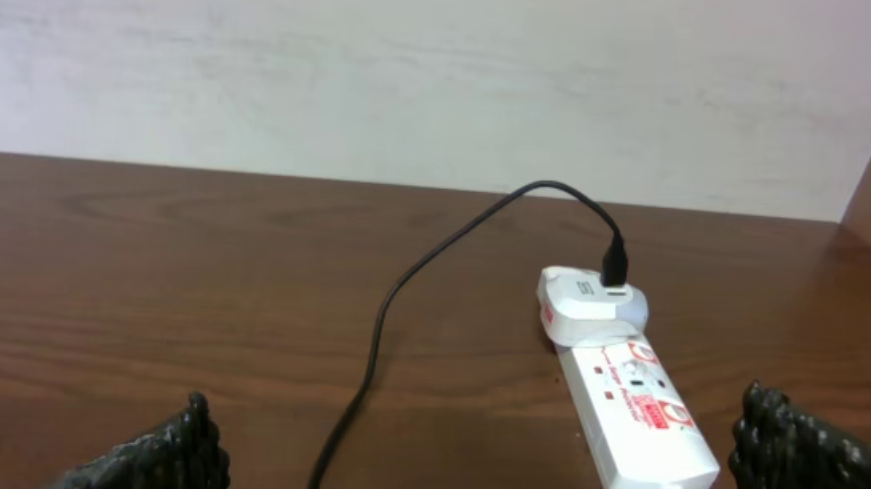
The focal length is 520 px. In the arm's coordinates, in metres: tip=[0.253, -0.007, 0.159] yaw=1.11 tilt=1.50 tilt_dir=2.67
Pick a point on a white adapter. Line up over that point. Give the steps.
White adapter: at (588, 302)
Where the gripper would land: below the picture
Gap right in the picture ≈ 0.089 m
Gap up in the picture ≈ 0.219 m
Picture right, in the arm's axes = (cos(yaw), sin(yaw)) = (cos(1.11), sin(1.11)) = (0.445, 0.896)
Picture up, in the arm's axes = (-sin(yaw), cos(yaw)) = (-0.896, 0.445)
Move = gap right · picture right + gap up · picture up = 0.089 · (0.445, 0.896) + 0.219 · (-0.896, 0.445) = (-0.157, 0.177) m
Goal = tip + move = (0.253, -0.007) + (-0.157, 0.177) = (0.096, 0.170) m
Length of the move = √((-0.157)² + 0.177²) = 0.237 m
Lined up before moving (within 0.02 m)? 0.237 ≥ 0.02, so no
